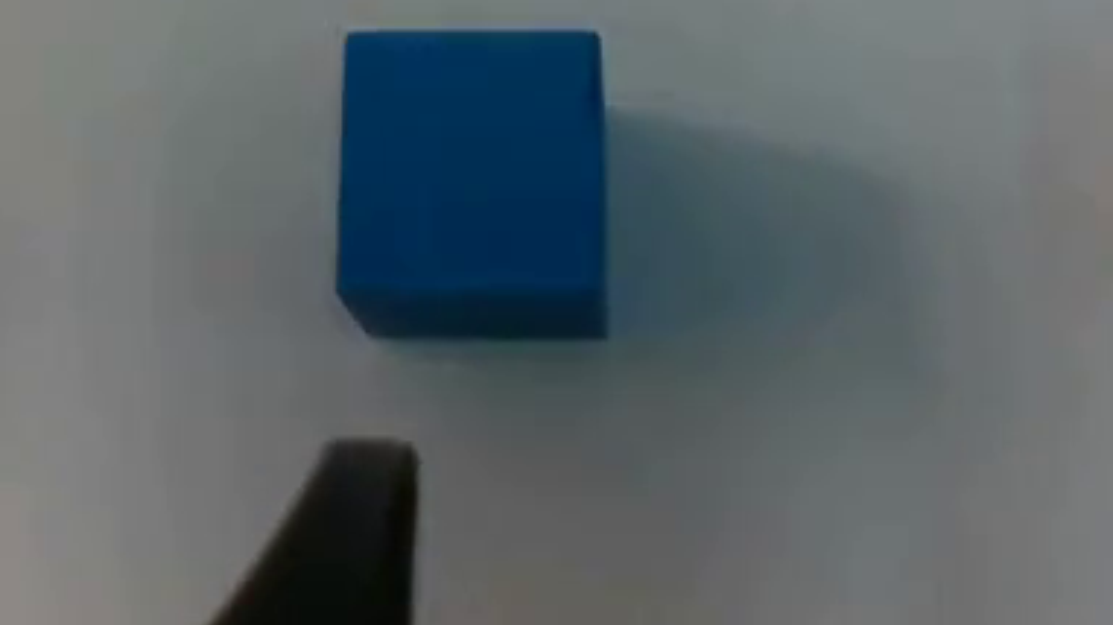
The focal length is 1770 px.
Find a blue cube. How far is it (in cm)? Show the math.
Position in the image: (471, 153)
Endpoints: (470, 33), (470, 337)
Size in pixels = 337 - 33 = 304 px
Real size ≈ 6.1 cm
Distance from the camera = focal length * real size / size in pixels = 1770 * 6.1 / 304 = 35.5 cm
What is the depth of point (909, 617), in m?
0.34
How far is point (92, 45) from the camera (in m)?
0.39
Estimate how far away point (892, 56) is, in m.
0.38
